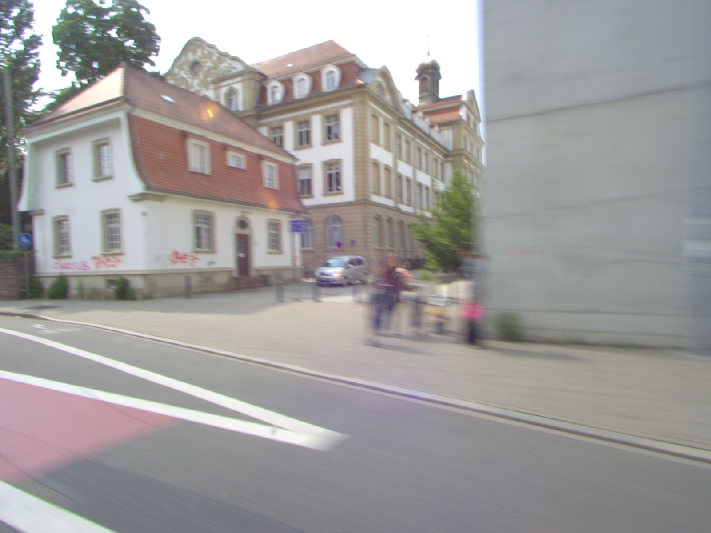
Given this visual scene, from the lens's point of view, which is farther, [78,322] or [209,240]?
[209,240]

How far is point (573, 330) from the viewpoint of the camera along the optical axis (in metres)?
7.44

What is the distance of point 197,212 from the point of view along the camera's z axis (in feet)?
66.9

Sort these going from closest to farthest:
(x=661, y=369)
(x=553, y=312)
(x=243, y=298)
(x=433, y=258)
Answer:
(x=661, y=369)
(x=553, y=312)
(x=243, y=298)
(x=433, y=258)

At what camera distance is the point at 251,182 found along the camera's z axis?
24160mm

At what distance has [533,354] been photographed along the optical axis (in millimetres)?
6843

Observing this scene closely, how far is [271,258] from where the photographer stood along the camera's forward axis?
25311 millimetres

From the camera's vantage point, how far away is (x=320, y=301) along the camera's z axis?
14518 mm

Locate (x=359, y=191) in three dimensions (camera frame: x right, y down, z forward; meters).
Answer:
(0.33, -6.11, 37.06)

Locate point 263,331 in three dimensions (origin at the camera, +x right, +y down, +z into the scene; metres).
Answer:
(-2.11, 1.42, 9.85)

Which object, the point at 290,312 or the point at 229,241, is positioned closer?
the point at 290,312

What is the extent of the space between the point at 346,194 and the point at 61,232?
2206 centimetres

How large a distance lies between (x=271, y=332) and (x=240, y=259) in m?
14.4

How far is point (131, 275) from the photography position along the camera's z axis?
18394 mm

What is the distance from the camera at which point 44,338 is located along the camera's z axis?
9.44 metres

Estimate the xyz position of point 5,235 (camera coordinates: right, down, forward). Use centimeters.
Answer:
(-2050, -173, 2477)

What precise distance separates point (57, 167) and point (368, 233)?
22.6 metres

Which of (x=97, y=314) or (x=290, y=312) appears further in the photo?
(x=97, y=314)

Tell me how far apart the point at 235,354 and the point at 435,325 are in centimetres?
396

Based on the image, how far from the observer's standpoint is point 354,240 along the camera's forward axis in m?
35.3

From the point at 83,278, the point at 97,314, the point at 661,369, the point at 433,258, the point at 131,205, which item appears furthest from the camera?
the point at 433,258

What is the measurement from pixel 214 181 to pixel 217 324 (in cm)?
1243

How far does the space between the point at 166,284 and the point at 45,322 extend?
6262 mm
